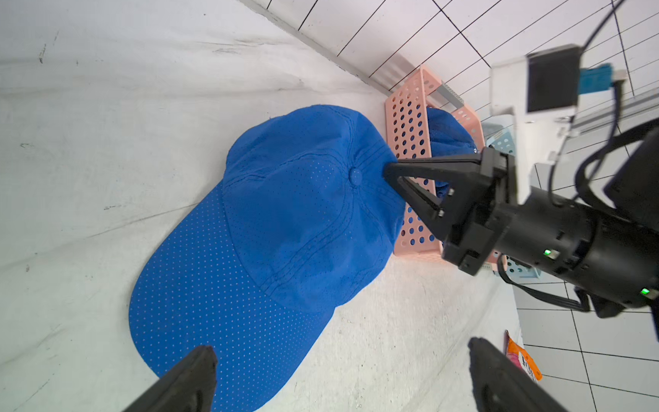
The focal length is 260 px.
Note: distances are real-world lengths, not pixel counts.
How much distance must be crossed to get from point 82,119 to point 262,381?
244 millimetres

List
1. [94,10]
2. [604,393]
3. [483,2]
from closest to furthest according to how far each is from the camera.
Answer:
[94,10], [483,2], [604,393]

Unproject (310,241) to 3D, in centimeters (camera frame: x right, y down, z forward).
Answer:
(-1.4, 2.5, 19.3)

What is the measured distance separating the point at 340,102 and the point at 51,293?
1.190 ft

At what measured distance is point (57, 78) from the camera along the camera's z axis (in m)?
0.191

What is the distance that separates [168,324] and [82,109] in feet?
0.544

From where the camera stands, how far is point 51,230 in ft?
0.562

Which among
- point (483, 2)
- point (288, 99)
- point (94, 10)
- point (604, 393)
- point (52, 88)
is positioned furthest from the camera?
point (604, 393)

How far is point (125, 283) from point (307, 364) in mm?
179

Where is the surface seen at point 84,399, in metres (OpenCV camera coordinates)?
(-0.156, 0.115, 0.164)

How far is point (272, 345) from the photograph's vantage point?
234mm

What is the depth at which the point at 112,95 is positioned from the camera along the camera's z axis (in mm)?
211

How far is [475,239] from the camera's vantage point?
0.169 meters

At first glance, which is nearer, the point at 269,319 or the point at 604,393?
the point at 269,319

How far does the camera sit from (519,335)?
0.617m

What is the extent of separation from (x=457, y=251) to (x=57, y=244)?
0.270m

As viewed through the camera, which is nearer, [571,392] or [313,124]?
[313,124]

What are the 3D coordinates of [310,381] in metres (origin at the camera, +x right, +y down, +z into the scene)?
(-0.019, 0.168, 0.261)

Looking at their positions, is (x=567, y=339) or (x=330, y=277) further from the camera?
(x=567, y=339)

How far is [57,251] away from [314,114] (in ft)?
0.656

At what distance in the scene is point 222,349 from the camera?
21.1 cm

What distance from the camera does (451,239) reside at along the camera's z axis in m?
0.183

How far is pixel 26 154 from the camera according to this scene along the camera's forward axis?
172mm
